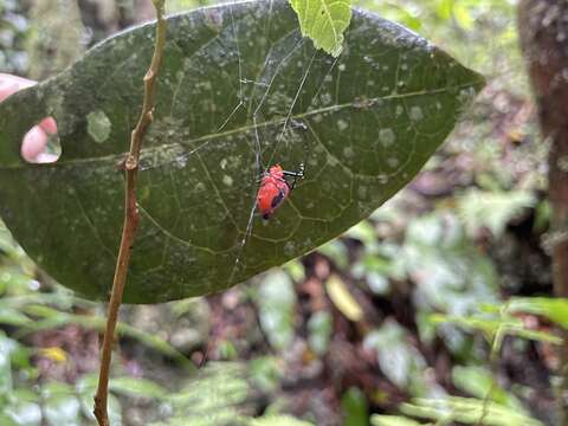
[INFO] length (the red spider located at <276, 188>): 0.5 in
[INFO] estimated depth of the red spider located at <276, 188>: 7.1 in
